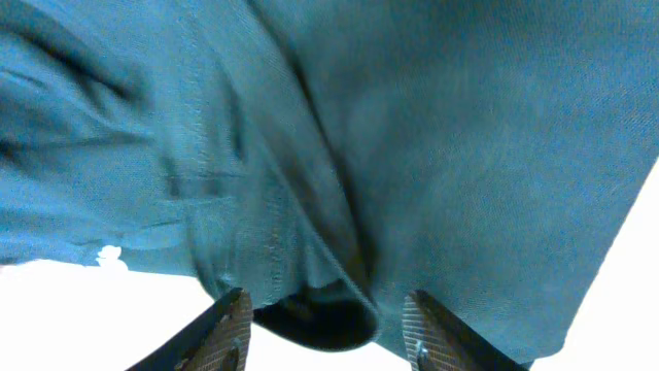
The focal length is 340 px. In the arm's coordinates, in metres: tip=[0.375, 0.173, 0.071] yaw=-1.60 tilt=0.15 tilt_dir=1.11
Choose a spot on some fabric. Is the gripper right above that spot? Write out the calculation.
Fabric: at (337, 154)
Going straight down, the gripper lands at: (343, 221)
Offset right in the picture: about -0.004 m
Offset up in the picture: about 0.028 m
Picture right, in the arm's axes = (cos(yaw), sin(yaw)) = (cos(-1.60), sin(-1.60)) = (-0.029, -1.000)
Picture up, in the arm's axes = (-sin(yaw), cos(yaw)) = (1.000, -0.029)
Move = offset right * picture right + offset up * picture up = -0.004 * (-0.029, -1.000) + 0.028 * (1.000, -0.029) = (0.028, 0.003) m
New position = tip + move = (0.375, 0.173) + (0.028, 0.003) = (0.403, 0.176) m
Distance to move = sqrt(0.028^2 + 0.003^2) = 0.028 m
Lined up (within 0.02 m)? 0.028 >= 0.02, so no
